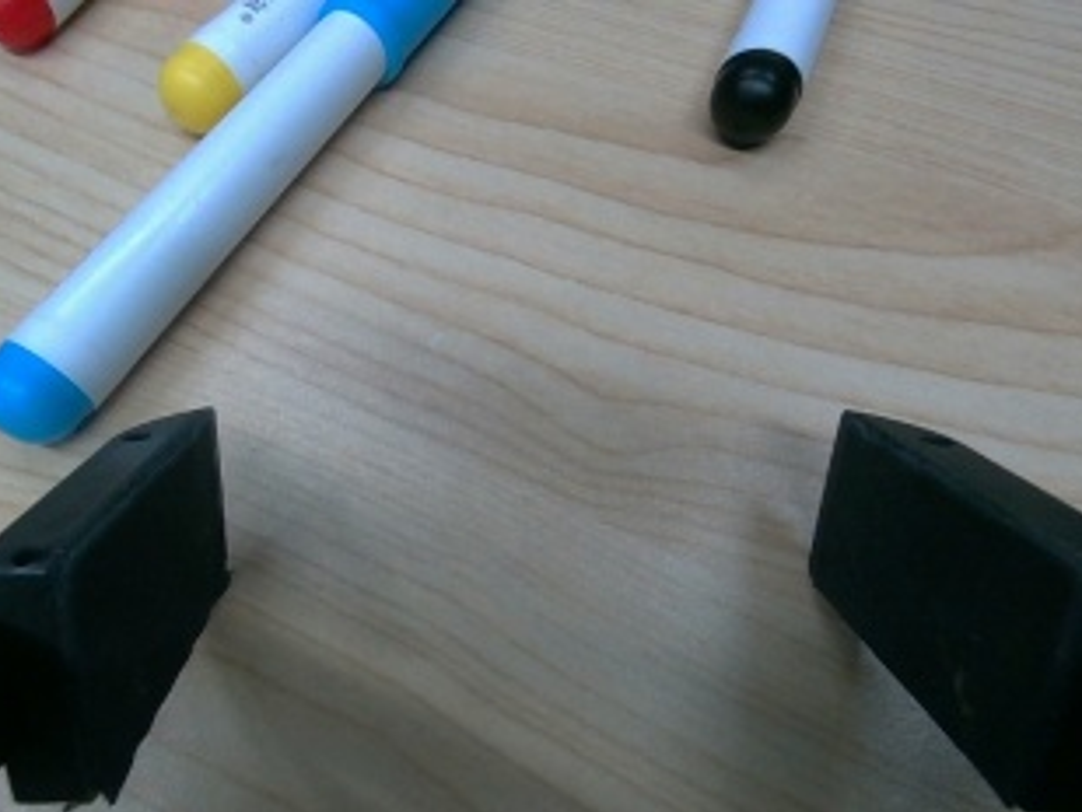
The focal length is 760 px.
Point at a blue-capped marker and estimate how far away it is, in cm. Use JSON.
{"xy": [71, 351], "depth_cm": 10.6}
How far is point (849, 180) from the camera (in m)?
0.134
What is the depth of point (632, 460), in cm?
10.9
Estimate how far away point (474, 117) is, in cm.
14.4
